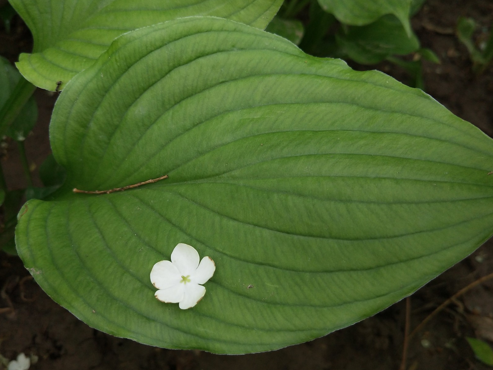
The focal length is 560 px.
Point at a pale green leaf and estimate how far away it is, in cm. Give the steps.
Location: (287, 29)
Endpoints: (269, 23), (303, 34)
Size in the image = sqrt((303 - 269)**2 + (34 - 23)**2) = 36 px
True size ~ 2.0 cm
Depth = focal length * true size / size in the image = 560 * 2.0 / 36 = 31.1 cm
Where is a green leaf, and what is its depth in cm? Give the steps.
Location: (377, 41)
Endpoints: (340, 45), (416, 36)
Size in the image = sqrt((416 - 340)**2 + (45 - 36)**2) = 77 px
True size ~ 4.4 cm
Depth = focal length * true size / size in the image = 560 * 4.4 / 77 = 32.0 cm
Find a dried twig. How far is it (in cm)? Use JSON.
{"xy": [473, 286], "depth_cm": 30.4}
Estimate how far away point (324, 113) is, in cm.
18.2
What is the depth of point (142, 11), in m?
0.21
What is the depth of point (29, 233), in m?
0.19
